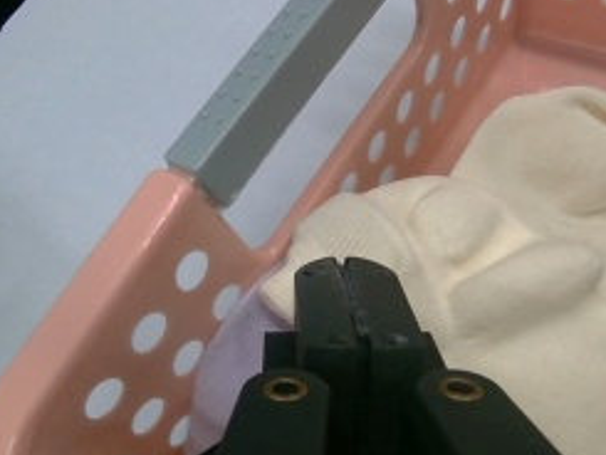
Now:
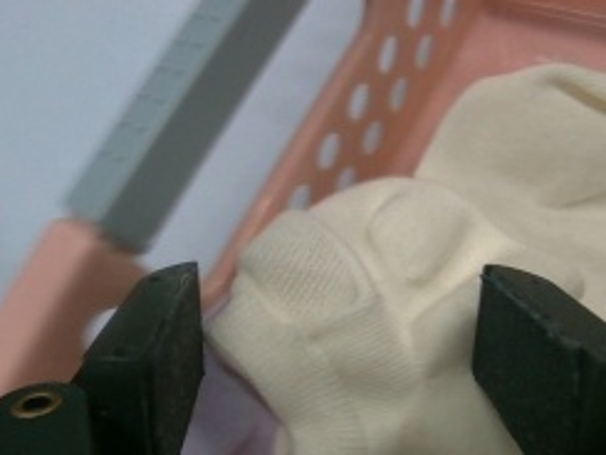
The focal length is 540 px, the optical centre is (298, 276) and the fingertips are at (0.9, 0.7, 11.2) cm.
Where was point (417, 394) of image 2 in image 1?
[454, 350]
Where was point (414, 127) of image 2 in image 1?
[448, 138]
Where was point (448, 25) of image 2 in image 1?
[483, 51]
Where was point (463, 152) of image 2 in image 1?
[495, 158]
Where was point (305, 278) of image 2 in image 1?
[353, 248]
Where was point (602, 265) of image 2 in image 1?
out of view
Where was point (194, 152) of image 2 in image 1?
[274, 125]
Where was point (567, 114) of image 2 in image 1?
[588, 131]
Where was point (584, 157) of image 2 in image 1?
[602, 169]
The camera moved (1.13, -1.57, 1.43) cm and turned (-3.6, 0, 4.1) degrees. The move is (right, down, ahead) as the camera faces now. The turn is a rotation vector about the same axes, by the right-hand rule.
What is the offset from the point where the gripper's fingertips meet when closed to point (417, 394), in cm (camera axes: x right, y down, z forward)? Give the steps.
Same point in image 1: (454, 350)
Lens distortion: small
With the camera's turn undone = (454, 350) rotated by (3.6, 0, -4.1) degrees = (457, 304)
Disparity in y = 304 - 394 = -90 px
Pixels from centre = 304 - 276 = 28 px
Depth = (focal length * move down - pixels from centre * move ahead) / disparity = (540 * (-1.57) - 28 * 1.43) / (-90) = (-847.8 - 40.04) / (-90) = -887.84 / (-90) = 9.9 cm
Right of the camera = (x - centre x) * depth / focal length = (417 - 298) * 9.9 / 540 = 2.2 cm
Down from the camera = (y - centre y) * depth / focal length = (394 - 276) * 9.9 / 540 = 2.2 cm
From the fingertips = (right, down, depth) - fingertips = (2.2, 2.2, 9.9) - (0.9, 0.7, 11.2) = (1.3, 1.5, -1.3) cm
Between the fingers? maybe
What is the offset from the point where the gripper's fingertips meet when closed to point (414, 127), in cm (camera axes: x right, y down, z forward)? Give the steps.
Same point in image 1: (448, 138)
Lens distortion: small
With the camera's turn undone = (448, 138) rotated by (3.6, 0, -4.1) degrees = (439, 91)
Disparity in y = 91 - 127 = -36 px
Pixels from centre = 91 - 276 = -185 px
Depth = (focal length * move down - pixels from centre * move ahead) / disparity = (540 * (-1.57) - (-185) * 1.43) / (-36) = (-847.8 - (-264.55)) / (-36) = -583.25 / (-36) = 16.2 cm
Right of the camera = (x - centre x) * depth / focal length = (414 - 298) * 16.2 / 540 = 3.5 cm
Down from the camera = (y - centre y) * depth / focal length = (127 - 276) * 16.2 / 540 = -4.5 cm
From the fingertips = (right, down, depth) - fingertips = (3.5, -4.5, 16.2) - (0.9, 0.7, 11.2) = (2.6, -5.2, 5.0) cm
Between the fingers? no
